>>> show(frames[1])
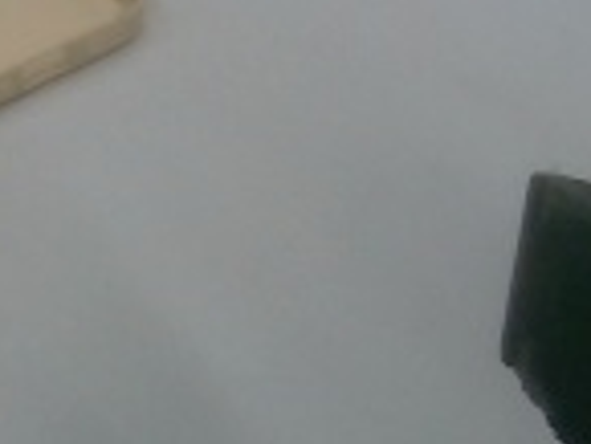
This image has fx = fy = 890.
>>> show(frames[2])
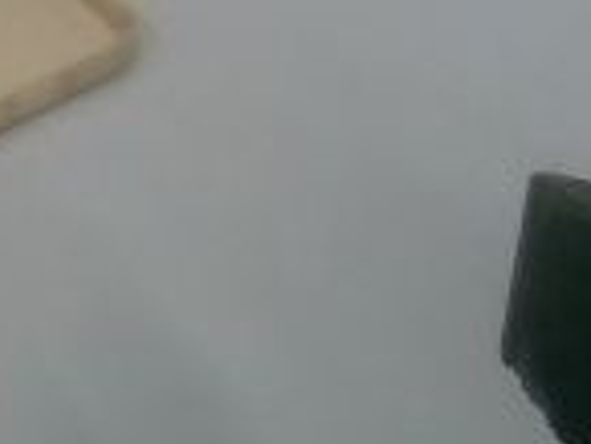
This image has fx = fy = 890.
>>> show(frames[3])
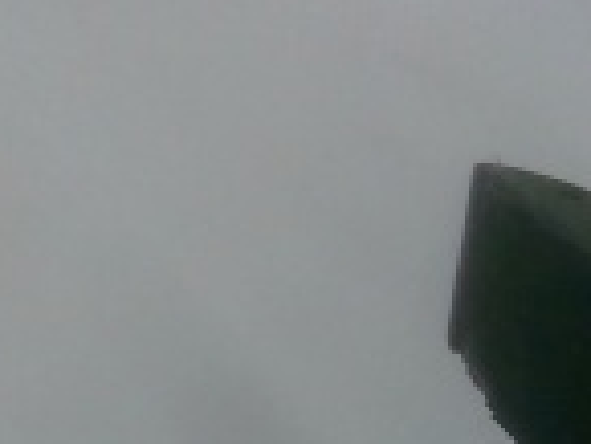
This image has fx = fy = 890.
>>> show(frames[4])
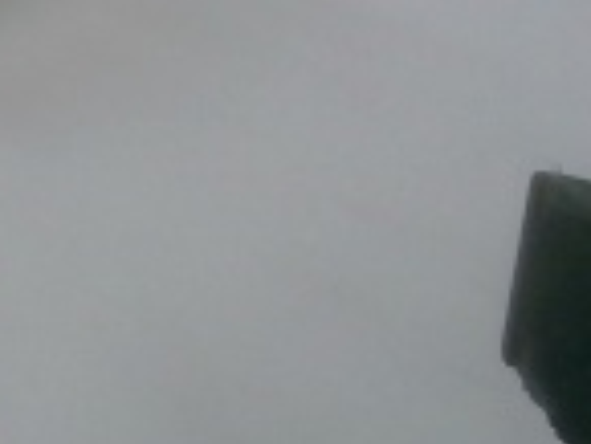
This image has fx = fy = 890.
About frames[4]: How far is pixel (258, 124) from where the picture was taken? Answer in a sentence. The camera sees pixel (258, 124) at a depth of 31.9 cm.
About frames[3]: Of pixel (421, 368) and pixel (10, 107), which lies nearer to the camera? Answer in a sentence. Between pixel (421, 368) and pixel (10, 107), the one that comes first in depth is pixel (421, 368).
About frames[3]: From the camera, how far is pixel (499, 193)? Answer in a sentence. Relative to the camera, pixel (499, 193) sits at a depth of 9.9 cm.
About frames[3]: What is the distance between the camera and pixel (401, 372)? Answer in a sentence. The estimated depth of pixel (401, 372) from the camera is 22.1 cm.
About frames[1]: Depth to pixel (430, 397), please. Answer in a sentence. The photo places pixel (430, 397) at a depth of 20.2 cm.
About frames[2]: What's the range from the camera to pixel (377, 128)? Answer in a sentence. The camera sees pixel (377, 128) at a depth of 24.9 cm.
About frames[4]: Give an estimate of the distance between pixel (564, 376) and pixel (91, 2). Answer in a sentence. The Euclidean distance from pixel (564, 376) to pixel (91, 2) measures 32.1 cm.
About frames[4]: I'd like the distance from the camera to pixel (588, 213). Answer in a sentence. The depth at pixel (588, 213) is 9.1 cm.
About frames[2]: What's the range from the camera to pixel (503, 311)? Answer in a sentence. Relative to the camera, pixel (503, 311) sits at a depth of 22.2 cm.
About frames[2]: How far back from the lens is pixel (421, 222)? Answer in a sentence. Pixel (421, 222) appears at a camera distance of 23.4 cm.
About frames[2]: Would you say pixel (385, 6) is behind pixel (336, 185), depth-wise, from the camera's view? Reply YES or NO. YES
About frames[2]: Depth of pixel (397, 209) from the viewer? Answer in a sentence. From the look of it, pixel (397, 209) is 23.5 cm from the camera.
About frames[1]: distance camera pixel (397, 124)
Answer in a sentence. The photo places pixel (397, 124) at a depth of 24.5 cm.
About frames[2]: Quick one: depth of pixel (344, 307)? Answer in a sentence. The z-distance from the camera to pixel (344, 307) is 21.5 cm.
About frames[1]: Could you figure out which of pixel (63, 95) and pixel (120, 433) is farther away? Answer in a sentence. Of pixel (63, 95) and pixel (120, 433), the one farther from the camera is pixel (63, 95).
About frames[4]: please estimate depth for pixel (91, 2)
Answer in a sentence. Along the camera's viewing axis, pixel (91, 2) is 37.4 cm out.
